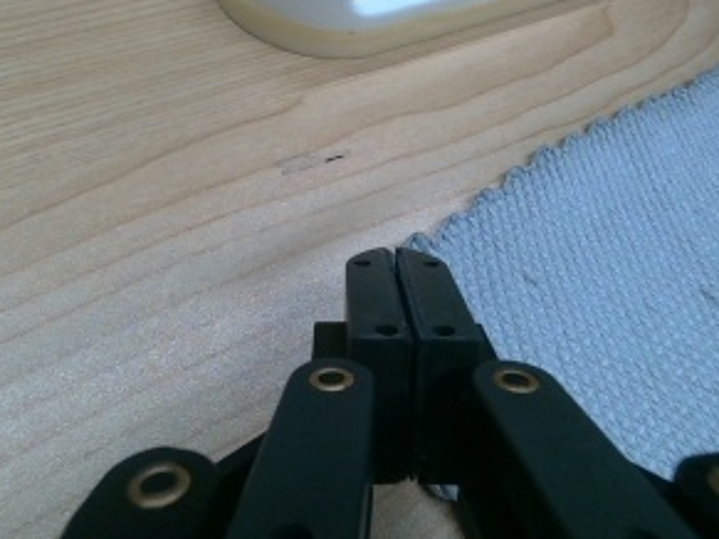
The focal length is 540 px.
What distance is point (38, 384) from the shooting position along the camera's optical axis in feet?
0.309

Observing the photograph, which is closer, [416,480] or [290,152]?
[416,480]

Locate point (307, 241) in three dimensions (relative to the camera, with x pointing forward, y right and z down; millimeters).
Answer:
(122, -12, -7)

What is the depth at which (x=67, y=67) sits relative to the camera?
0.435ft

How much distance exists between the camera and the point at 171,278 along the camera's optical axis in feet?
0.361

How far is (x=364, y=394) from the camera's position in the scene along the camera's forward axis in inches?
2.73

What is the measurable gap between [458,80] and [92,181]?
10.8 cm

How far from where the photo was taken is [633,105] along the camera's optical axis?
0.578 ft

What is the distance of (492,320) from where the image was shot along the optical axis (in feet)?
0.398

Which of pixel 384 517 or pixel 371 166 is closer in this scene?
pixel 384 517

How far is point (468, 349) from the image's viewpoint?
0.258 feet

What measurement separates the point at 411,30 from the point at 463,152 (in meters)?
0.044

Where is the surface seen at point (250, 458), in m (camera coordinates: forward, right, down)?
(0.068, -0.014, 0.024)

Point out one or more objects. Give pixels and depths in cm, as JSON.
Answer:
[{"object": "cloth", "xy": [678, 275], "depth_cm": 14.2}]

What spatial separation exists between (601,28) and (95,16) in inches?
6.70

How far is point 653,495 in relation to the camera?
0.053 m

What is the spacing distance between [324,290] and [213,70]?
0.236 ft

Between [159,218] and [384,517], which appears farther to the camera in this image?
[159,218]
